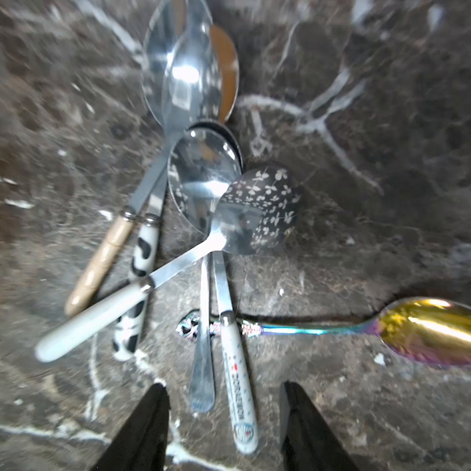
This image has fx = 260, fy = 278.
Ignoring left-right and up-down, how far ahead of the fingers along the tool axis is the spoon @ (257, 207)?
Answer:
7.0 centimetres
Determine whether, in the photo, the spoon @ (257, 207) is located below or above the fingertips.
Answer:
above
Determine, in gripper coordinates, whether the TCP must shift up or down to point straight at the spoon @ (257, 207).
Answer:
up
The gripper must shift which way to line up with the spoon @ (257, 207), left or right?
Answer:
right
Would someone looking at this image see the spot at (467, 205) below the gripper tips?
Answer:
no
